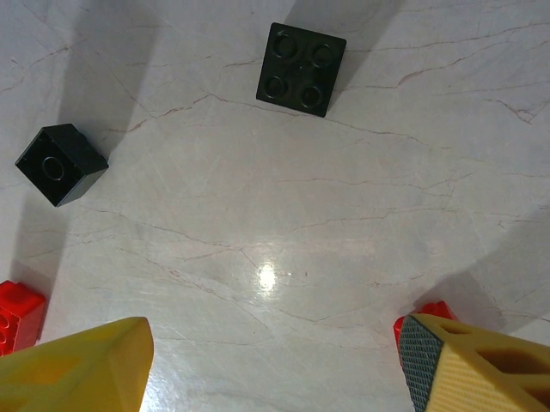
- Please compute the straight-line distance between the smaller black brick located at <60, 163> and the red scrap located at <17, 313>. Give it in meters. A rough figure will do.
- Around 0.12 m
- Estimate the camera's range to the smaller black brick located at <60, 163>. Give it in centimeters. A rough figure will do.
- Around 18 cm
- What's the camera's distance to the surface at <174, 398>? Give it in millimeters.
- Around 251 mm
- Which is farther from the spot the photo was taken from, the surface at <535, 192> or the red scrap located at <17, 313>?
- The red scrap located at <17, 313>
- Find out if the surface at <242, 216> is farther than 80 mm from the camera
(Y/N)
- Y
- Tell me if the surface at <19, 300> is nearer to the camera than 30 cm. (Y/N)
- Y
